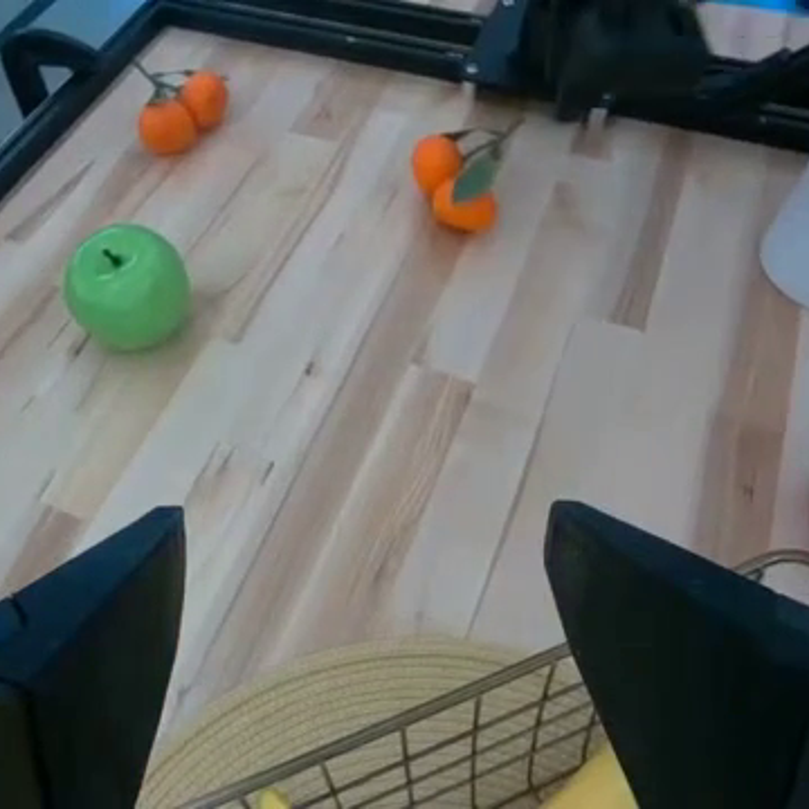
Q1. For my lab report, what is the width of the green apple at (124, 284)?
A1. 7.5cm

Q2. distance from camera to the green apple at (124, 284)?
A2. 44.0cm

